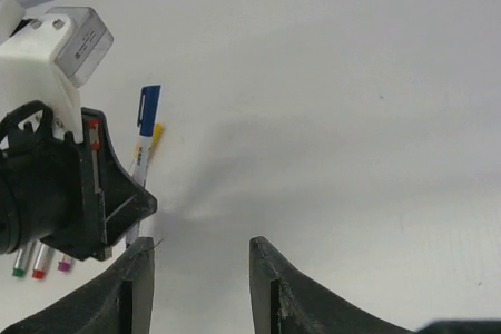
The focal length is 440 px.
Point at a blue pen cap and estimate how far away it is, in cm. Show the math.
Location: (150, 94)
Opposite edges: (143, 134), (151, 86)
Size in the image = sqrt((151 - 143)^2 + (134 - 86)^2) = 49 px
Real size ≈ 3.8 cm
Depth = focal length * real size / size in the image = 440 * 3.8 / 49 = 34.1 cm
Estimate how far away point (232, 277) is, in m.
0.348
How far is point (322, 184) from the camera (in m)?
0.351
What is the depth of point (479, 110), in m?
0.329
